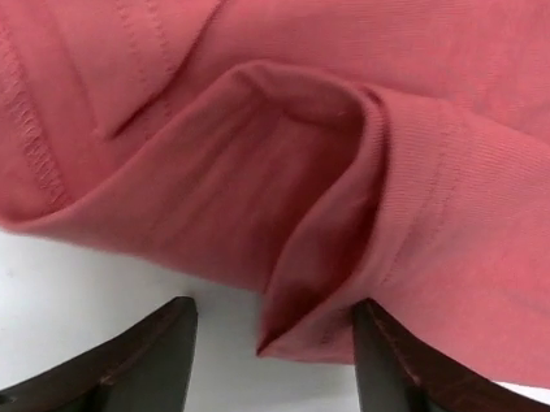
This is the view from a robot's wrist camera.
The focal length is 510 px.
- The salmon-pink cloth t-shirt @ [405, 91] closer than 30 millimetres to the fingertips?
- No
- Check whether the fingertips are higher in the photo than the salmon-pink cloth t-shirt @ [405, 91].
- No
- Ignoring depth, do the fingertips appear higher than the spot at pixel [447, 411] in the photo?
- Yes
